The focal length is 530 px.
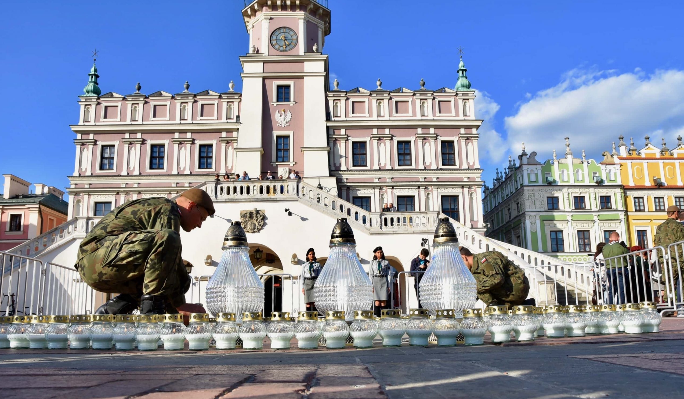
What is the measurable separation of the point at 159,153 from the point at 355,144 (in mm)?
10791

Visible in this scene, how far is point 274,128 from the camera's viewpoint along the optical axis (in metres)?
28.2

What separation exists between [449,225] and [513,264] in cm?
266

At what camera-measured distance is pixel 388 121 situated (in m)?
29.1

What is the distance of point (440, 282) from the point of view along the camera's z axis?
15.9ft

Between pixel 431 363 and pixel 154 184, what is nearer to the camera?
pixel 431 363

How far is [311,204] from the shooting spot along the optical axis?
63.0ft

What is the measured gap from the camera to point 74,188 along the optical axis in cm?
2795

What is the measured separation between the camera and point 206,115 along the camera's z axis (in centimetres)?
2984

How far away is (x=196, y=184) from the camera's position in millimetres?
27811

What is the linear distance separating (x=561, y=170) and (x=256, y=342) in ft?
123

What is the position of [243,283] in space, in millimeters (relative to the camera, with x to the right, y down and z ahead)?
(-934, 802, 5031)

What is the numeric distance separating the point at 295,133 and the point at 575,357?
25877 millimetres

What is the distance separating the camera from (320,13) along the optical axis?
31124 mm

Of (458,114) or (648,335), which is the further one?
(458,114)

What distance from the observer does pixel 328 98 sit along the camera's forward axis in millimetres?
29828

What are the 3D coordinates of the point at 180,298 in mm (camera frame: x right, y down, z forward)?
(-1457, 897, 4789)

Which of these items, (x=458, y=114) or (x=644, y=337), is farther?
(x=458, y=114)

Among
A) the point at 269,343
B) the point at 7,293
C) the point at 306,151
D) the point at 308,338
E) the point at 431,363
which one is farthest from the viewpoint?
the point at 306,151

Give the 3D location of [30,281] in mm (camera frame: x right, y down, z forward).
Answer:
(-6807, 1786, 11569)

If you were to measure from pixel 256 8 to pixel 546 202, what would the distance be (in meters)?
23.4

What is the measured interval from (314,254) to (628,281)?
212 inches

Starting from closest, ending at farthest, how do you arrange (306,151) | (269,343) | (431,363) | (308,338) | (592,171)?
(431,363)
(308,338)
(269,343)
(306,151)
(592,171)
